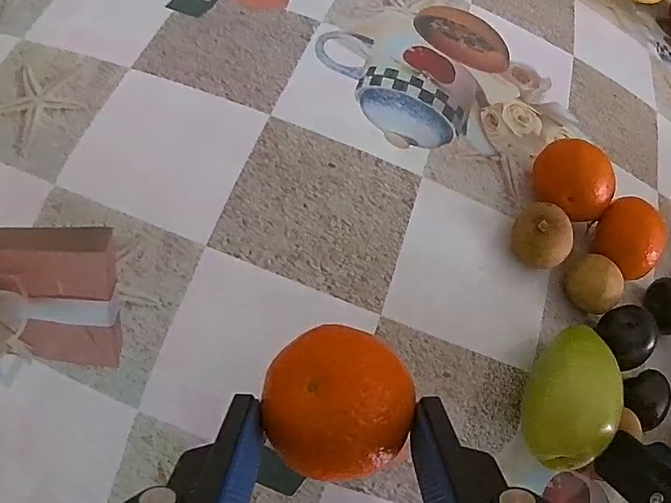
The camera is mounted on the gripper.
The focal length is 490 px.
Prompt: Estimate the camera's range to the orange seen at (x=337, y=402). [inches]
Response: 4.2

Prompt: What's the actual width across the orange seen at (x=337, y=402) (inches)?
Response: 1.4

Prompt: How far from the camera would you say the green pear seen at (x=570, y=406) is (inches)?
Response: 5.7

